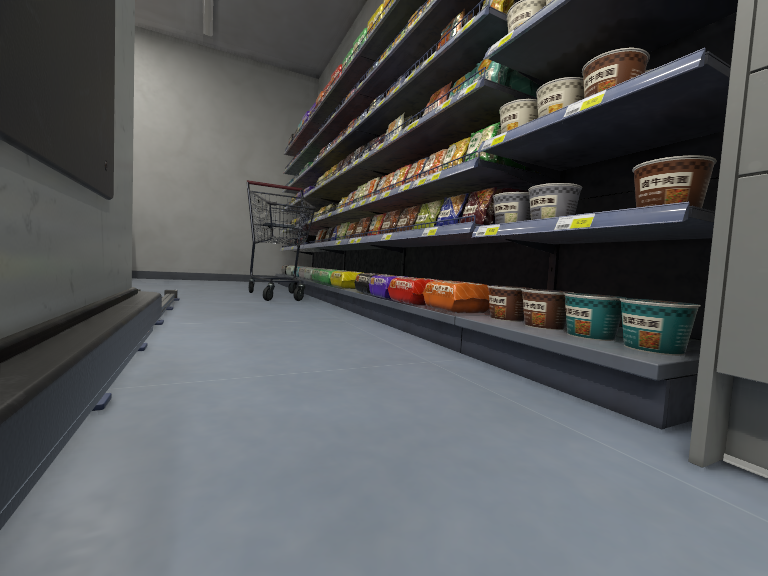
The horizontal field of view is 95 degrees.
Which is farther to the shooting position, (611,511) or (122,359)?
(611,511)

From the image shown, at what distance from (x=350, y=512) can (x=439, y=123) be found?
58.54 inches

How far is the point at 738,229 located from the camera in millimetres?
513

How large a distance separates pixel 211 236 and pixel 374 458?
14.539 ft

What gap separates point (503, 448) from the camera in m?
0.57

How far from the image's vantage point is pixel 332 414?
2.185ft

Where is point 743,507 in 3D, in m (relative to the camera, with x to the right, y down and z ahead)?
(0.460, 0.281, 0.453)

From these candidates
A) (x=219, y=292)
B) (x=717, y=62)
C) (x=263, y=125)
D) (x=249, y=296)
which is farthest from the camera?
(x=263, y=125)

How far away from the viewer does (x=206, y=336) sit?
1266 millimetres

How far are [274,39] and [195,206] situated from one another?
6.868ft

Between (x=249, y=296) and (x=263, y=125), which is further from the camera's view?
(x=263, y=125)

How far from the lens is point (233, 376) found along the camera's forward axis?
2.792 feet

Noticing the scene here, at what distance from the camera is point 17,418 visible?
60 millimetres

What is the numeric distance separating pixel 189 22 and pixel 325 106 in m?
2.18

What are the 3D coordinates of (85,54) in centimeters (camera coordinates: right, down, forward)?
(-10.9, -8.5, 12.9)

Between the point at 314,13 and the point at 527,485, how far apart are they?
4344 mm

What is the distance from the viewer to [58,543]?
340 millimetres

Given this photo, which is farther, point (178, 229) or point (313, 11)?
point (178, 229)

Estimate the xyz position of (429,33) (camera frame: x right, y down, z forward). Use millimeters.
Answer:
(209, -1167, 1622)

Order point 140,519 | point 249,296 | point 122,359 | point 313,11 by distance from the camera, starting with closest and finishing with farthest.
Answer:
1. point 122,359
2. point 140,519
3. point 249,296
4. point 313,11

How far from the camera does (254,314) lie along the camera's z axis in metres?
1.84

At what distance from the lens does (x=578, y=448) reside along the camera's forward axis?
0.58 meters

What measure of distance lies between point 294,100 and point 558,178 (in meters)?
4.27
